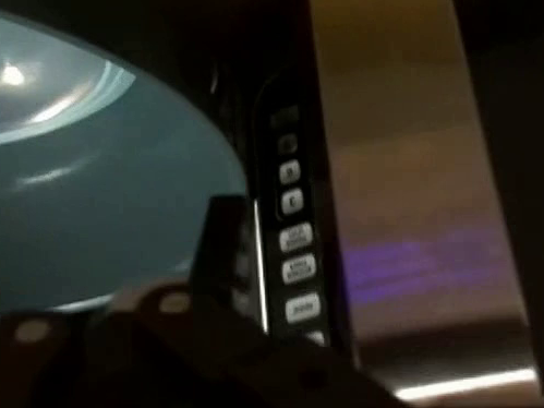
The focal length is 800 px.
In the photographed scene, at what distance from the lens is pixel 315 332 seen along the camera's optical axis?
332mm

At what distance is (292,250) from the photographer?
13.87 inches

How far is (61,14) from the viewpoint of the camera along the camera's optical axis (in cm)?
23.8

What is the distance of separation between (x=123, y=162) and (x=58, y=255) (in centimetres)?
6.8

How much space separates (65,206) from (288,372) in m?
0.376

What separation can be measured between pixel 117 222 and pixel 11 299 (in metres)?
0.078

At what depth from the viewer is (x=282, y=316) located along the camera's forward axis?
0.344 m

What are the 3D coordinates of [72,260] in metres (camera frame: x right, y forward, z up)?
(-0.109, 0.451, -0.030)

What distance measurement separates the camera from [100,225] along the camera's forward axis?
443 mm

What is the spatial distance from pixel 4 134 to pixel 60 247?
6.8 centimetres

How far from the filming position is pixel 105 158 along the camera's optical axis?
43.8 centimetres

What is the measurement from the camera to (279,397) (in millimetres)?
90

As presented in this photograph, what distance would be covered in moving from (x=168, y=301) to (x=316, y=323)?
0.728 feet

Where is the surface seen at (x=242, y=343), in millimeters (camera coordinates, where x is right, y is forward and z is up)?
(-4, 107, -18)

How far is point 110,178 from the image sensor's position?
17.22 inches

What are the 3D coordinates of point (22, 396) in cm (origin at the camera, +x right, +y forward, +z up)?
(-2.9, 9.7, -2.2)

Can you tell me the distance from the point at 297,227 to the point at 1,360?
255mm

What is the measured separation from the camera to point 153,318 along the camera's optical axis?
11.4cm
